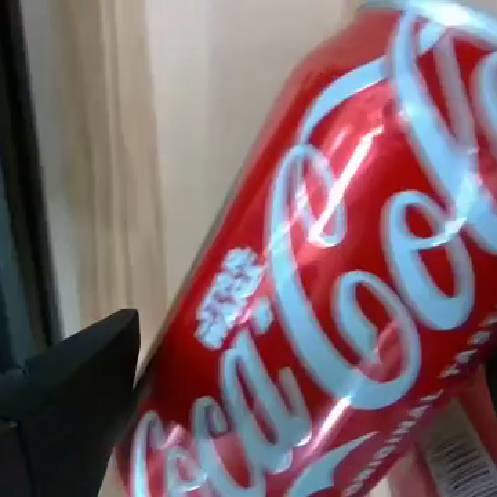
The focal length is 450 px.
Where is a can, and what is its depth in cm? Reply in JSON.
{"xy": [325, 332], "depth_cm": 7.2}
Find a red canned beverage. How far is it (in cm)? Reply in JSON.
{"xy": [373, 262], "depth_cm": 6.8}
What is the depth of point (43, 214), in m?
0.13
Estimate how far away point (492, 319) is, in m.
0.07
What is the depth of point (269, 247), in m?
0.07
